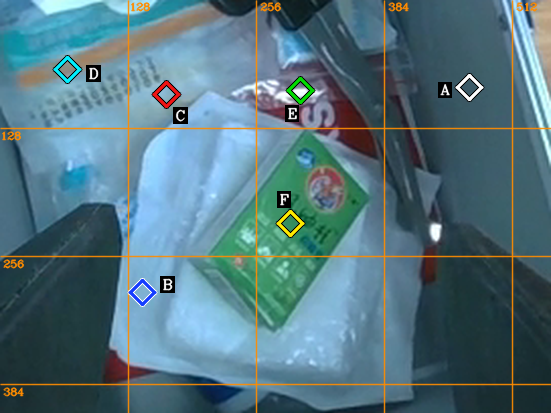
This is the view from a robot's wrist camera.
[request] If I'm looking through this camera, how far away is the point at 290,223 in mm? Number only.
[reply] 277
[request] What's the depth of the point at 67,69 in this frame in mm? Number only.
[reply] 285
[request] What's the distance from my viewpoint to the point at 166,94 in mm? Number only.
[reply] 301
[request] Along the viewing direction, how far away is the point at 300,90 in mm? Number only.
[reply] 311
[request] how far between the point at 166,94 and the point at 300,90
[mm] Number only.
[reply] 48
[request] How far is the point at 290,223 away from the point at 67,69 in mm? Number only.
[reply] 89
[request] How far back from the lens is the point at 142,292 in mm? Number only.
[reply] 280
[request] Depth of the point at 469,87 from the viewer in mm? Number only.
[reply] 274
